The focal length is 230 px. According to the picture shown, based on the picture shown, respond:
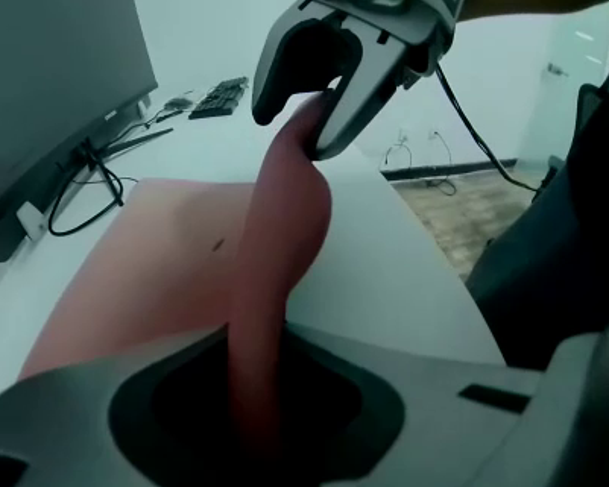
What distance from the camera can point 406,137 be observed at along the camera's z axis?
1460 mm

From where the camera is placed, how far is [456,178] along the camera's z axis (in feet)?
6.038

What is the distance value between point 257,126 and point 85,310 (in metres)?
0.504

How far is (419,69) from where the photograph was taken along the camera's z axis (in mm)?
144

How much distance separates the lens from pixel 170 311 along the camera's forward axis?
187mm

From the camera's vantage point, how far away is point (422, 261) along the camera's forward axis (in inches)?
9.91

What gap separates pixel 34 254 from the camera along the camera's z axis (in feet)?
0.656

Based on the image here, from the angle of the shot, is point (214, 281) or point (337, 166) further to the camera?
point (337, 166)

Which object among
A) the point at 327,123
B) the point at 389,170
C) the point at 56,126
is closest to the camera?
the point at 327,123

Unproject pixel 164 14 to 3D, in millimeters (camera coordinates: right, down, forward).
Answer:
(-521, -957, 545)

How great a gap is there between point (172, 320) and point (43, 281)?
216 millimetres

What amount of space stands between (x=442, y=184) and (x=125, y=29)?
212.6 cm

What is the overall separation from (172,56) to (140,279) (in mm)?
1058

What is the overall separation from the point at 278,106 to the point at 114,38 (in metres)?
0.501

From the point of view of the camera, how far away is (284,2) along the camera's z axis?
678 millimetres

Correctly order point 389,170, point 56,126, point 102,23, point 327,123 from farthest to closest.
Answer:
point 389,170 → point 102,23 → point 56,126 → point 327,123

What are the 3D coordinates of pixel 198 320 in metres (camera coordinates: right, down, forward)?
(-0.091, 0.072, 0.186)

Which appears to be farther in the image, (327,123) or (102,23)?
(102,23)

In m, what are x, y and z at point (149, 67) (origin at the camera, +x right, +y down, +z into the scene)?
(-0.422, -0.510, 0.438)

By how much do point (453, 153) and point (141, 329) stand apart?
215.0 centimetres

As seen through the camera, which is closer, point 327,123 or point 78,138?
point 327,123

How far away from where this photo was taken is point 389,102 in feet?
4.118

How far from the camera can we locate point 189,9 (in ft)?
1.873
